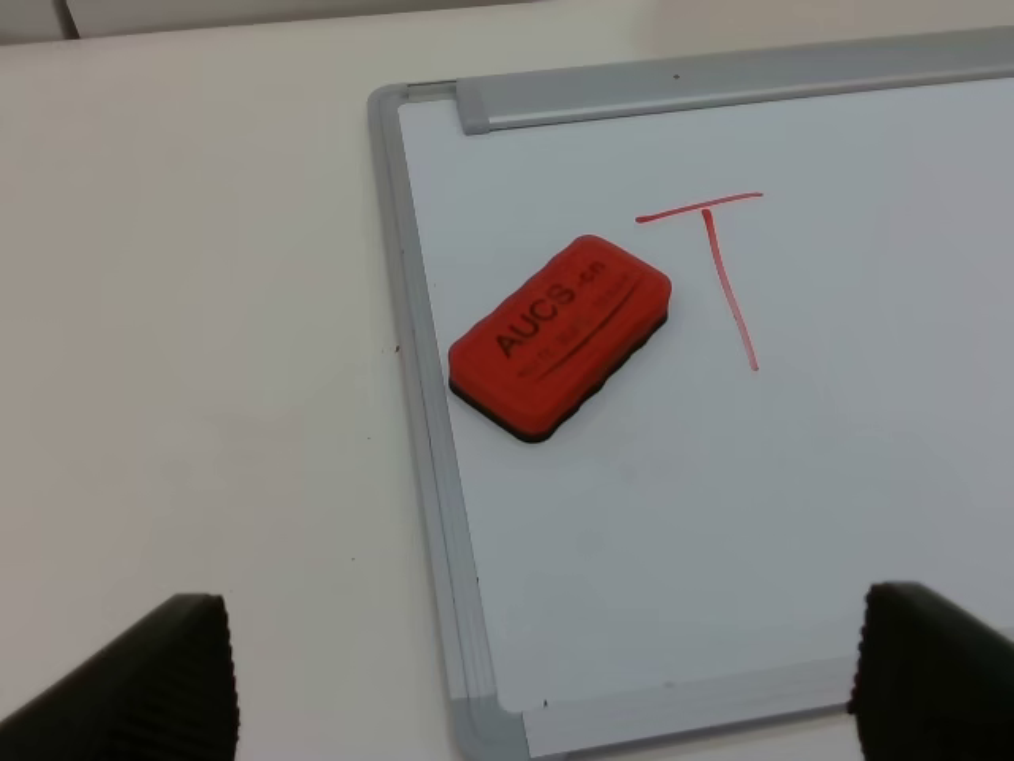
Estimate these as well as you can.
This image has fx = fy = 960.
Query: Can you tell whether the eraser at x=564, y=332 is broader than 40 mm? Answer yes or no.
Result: Yes
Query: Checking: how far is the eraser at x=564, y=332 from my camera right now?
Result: 436 mm
